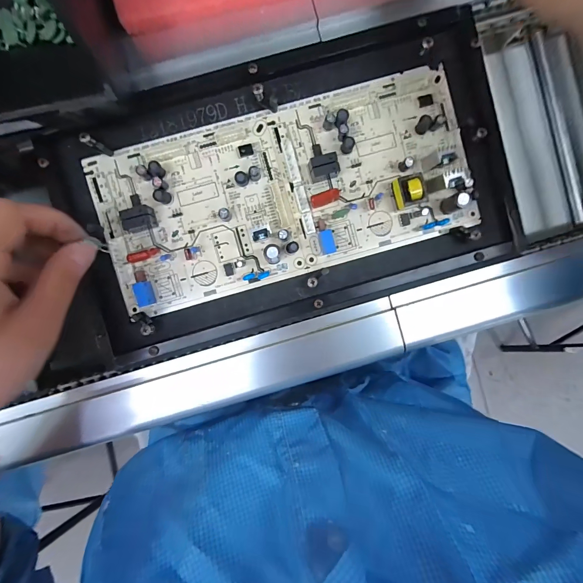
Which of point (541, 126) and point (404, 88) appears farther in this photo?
point (541, 126)

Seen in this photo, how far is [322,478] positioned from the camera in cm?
20.7

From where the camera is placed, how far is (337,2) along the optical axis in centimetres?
24.1

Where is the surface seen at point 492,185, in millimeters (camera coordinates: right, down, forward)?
(160, -84, 253)

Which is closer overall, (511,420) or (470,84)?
(470,84)

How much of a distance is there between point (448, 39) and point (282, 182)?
16.4cm

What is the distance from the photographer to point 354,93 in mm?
249

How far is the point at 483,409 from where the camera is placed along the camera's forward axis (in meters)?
1.033

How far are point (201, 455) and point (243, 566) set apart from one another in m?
0.076

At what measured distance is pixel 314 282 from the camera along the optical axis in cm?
24.1

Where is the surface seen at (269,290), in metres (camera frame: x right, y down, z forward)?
(-0.018, -0.001, 0.256)

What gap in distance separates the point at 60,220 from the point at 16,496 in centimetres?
59.7

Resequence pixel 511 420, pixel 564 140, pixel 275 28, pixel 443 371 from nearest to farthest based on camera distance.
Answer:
pixel 275 28 < pixel 564 140 < pixel 443 371 < pixel 511 420

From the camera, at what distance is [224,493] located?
8.19 inches

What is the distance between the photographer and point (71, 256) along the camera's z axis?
0.595ft

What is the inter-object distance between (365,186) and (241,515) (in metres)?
0.247

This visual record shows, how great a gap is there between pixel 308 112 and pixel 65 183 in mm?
194

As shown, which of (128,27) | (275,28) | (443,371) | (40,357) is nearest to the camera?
(40,357)

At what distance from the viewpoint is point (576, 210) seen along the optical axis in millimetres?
331

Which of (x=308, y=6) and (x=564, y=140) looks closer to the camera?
(x=308, y=6)

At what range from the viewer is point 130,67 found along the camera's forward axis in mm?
236

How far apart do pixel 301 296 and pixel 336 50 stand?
0.193 m

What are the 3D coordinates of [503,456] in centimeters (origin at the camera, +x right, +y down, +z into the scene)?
(13.8, 10.7, 20.6)
